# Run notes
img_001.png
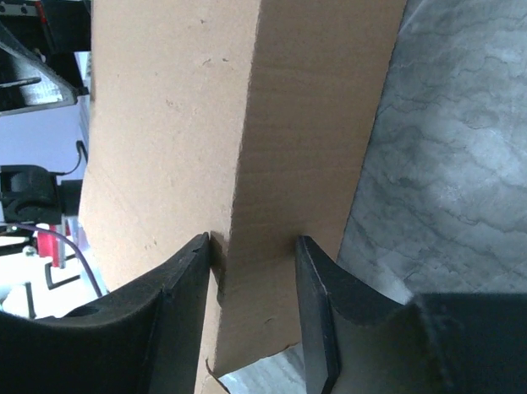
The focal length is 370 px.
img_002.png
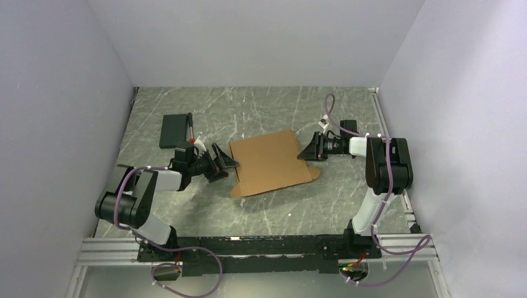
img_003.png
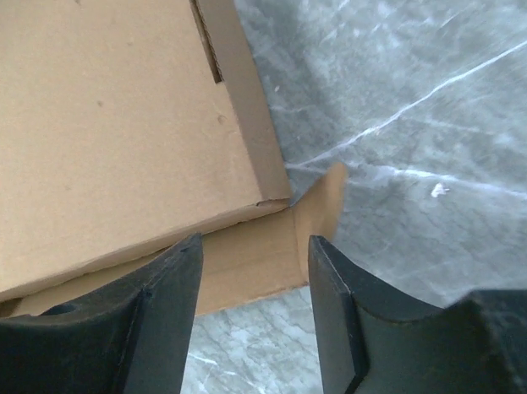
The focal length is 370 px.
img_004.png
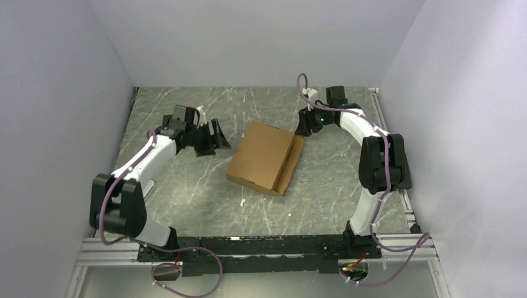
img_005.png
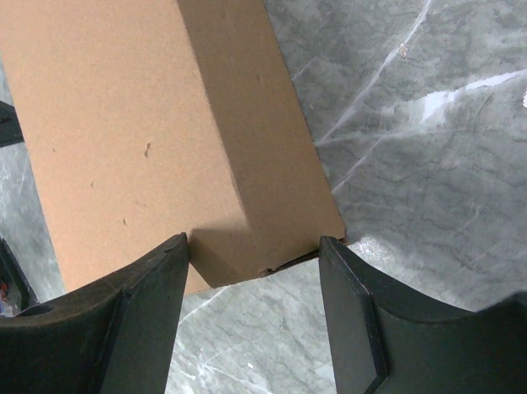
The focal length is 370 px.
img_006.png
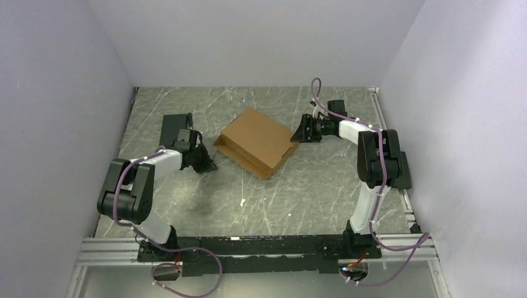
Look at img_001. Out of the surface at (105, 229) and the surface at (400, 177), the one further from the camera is the surface at (105, 229).
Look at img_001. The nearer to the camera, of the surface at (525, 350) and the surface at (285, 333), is the surface at (525, 350).
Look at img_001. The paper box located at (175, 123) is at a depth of 16.5 centimeters.
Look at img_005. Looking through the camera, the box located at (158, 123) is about 15.2 centimeters away.
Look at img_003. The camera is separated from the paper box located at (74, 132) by 20.2 centimeters.
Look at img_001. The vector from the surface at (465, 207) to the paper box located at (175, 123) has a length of 12.1 centimeters.
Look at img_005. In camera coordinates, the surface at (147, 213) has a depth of 16.6 centimeters.
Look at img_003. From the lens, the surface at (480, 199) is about 20.1 centimeters away.
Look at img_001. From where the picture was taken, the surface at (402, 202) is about 13.9 centimeters away.
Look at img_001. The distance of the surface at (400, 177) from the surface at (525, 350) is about 11.5 centimeters.
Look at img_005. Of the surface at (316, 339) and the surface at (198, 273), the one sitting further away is the surface at (316, 339).
